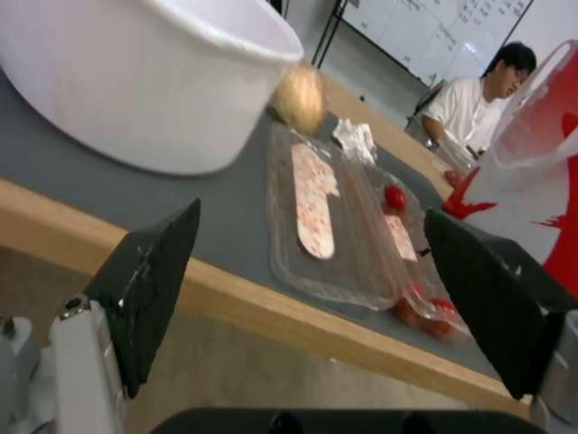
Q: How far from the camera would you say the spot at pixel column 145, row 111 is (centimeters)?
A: 17.1 cm.
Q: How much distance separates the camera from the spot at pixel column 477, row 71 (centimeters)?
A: 299.3 cm.
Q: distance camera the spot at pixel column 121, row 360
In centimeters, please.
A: 7.5 cm.
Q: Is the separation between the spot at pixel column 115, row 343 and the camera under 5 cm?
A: No.
